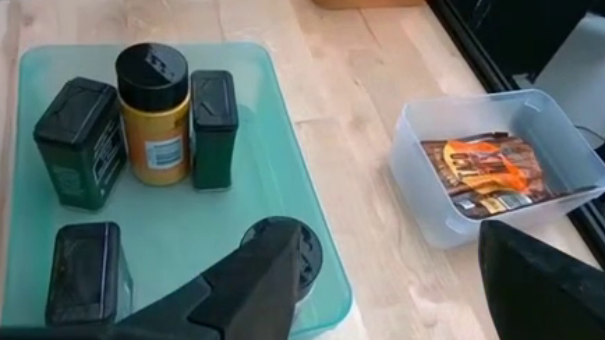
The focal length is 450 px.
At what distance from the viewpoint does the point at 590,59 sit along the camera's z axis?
7.518 ft

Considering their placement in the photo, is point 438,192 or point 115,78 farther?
point 115,78

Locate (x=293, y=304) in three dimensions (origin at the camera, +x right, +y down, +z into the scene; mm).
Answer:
(-2, 29, 98)

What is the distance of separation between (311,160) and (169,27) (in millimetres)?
219

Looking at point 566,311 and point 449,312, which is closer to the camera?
point 566,311

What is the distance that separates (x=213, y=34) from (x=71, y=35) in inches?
5.33

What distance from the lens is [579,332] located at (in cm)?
6.4

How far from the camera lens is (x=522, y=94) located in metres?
0.44

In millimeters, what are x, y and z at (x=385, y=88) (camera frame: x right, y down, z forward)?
(94, -92, 501)

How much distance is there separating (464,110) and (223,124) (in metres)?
0.24

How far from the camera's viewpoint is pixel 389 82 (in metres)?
0.51

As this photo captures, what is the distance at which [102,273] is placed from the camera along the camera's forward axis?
24.9 cm

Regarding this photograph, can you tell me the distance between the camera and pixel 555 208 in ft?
1.25

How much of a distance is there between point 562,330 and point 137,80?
27.8 cm

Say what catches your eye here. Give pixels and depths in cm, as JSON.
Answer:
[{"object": "tray", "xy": [258, 169], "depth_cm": 40.4}]

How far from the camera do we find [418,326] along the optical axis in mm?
348

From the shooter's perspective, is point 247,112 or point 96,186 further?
point 247,112

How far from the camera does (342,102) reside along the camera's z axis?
475mm
